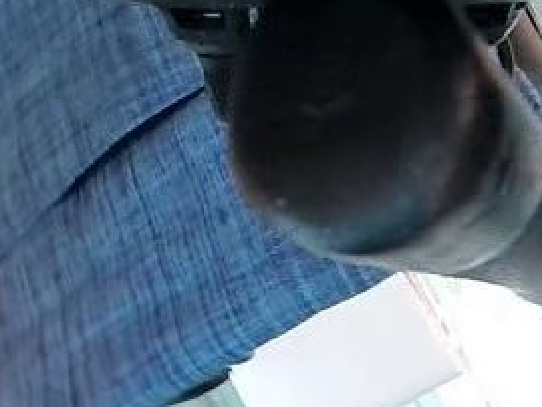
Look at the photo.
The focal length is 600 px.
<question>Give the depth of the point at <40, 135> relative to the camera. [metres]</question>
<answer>0.293 m</answer>
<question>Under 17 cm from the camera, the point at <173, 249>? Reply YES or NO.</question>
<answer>NO</answer>
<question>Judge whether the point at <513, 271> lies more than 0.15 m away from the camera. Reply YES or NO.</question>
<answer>NO</answer>
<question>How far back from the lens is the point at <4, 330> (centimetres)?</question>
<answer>28.2 cm</answer>
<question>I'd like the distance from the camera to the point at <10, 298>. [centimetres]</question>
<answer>28.2 cm</answer>
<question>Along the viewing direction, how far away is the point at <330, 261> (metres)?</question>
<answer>0.207 m</answer>
